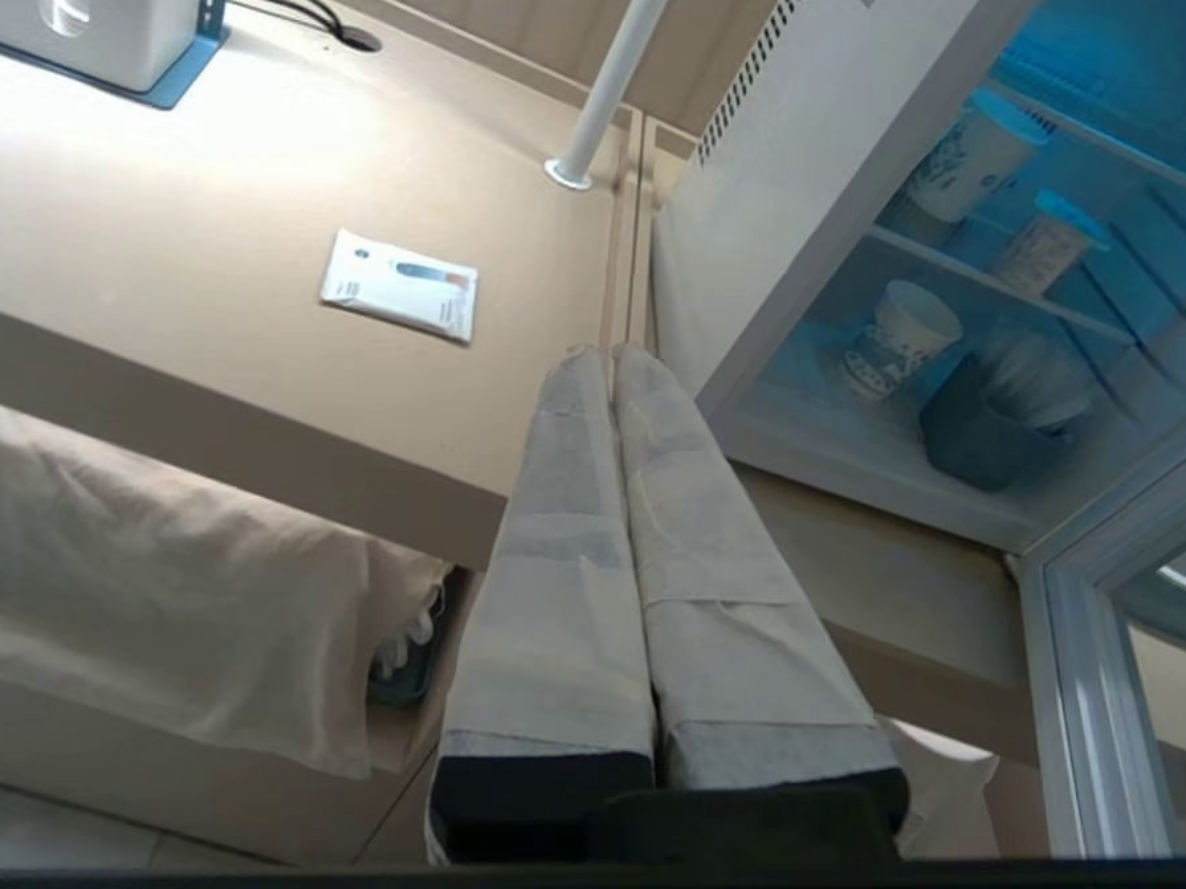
Input: Give me a length estimate for the cup located at (913,327). Give it in cm. Just the number.
Output: 9.8
Input: gripper aperture needed for the cup located at (913,327), in cm? Just the number.
Output: 6.2
Input: depth from camera for the cup located at (913,327)
Give it in cm. Just the number.
Output: 72.9
